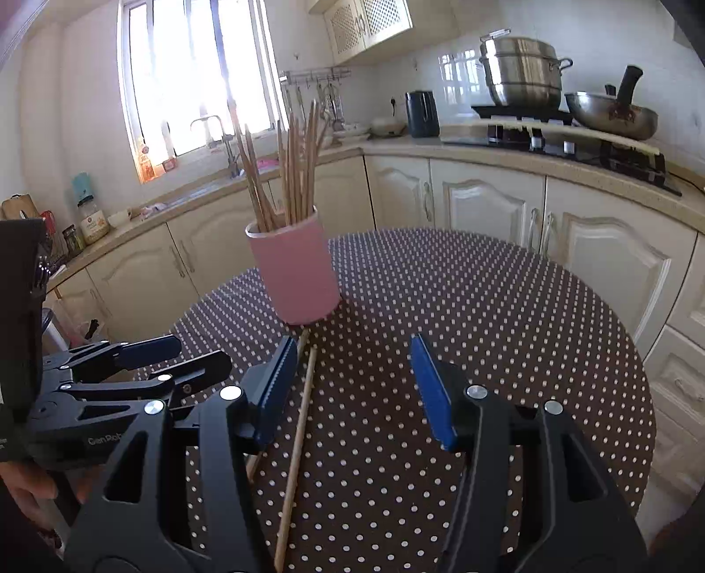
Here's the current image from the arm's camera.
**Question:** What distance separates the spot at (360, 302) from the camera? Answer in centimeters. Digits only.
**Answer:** 31.2

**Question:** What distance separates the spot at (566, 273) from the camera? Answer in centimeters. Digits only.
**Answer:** 27.0

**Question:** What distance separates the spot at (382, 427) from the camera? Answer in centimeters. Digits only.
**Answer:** 17.5

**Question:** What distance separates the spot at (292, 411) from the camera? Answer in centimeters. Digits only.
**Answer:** 19.8

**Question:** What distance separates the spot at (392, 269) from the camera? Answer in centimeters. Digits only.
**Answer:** 35.9

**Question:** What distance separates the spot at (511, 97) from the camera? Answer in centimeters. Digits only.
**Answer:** 61.3

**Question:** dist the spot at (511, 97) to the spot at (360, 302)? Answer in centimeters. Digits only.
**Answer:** 81.3

